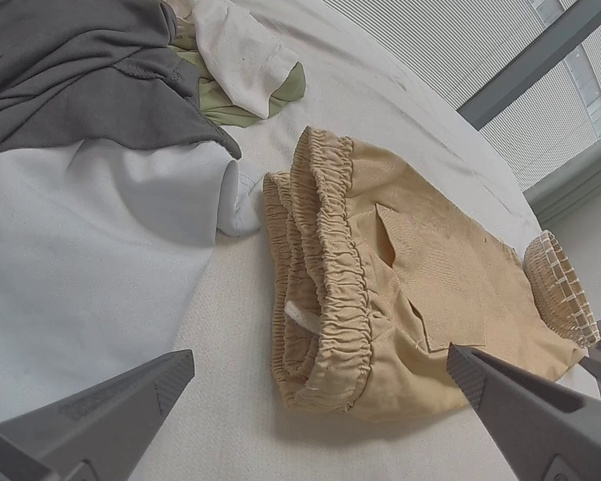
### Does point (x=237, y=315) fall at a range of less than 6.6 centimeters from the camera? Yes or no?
No

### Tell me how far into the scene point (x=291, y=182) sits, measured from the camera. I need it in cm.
Roughly 16.0 centimeters

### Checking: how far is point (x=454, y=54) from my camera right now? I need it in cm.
Roughly 95.8 centimeters

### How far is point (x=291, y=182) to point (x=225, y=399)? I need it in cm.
Roughly 12.3 centimeters

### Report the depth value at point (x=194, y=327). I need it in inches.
Roughly 5.2 inches

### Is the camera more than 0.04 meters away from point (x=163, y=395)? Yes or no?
Yes

